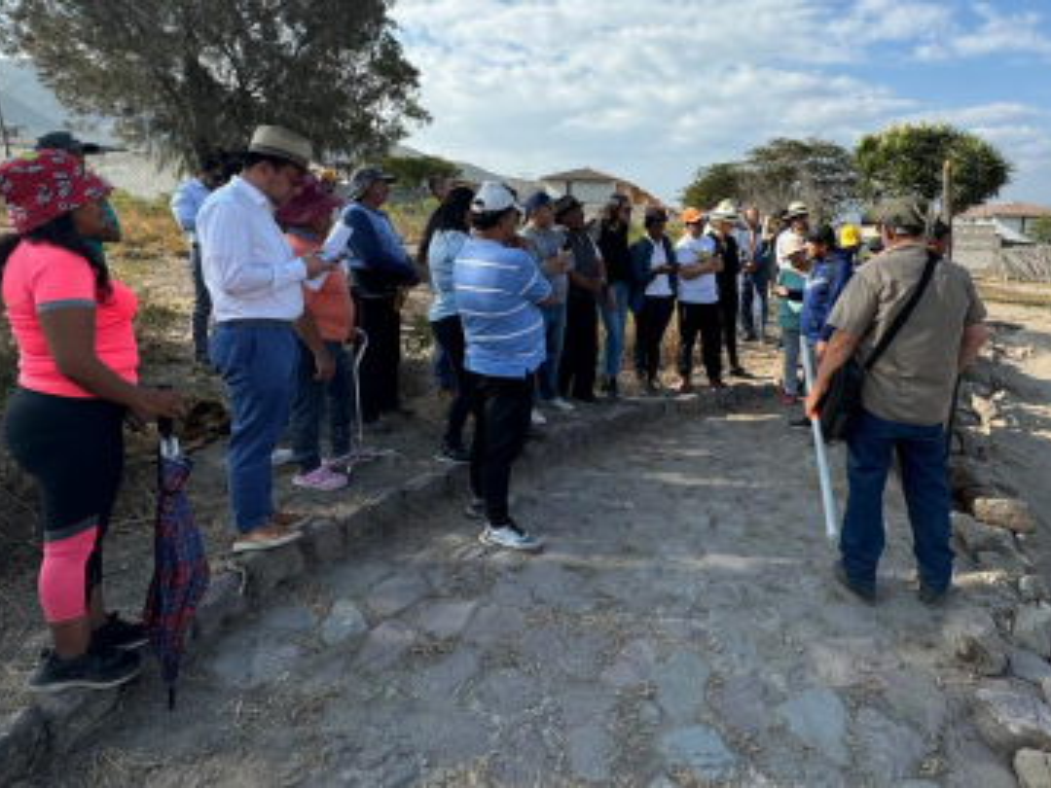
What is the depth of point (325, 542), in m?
3.580
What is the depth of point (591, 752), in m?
2.553
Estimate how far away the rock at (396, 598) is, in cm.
343.2
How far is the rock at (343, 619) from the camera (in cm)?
318.0
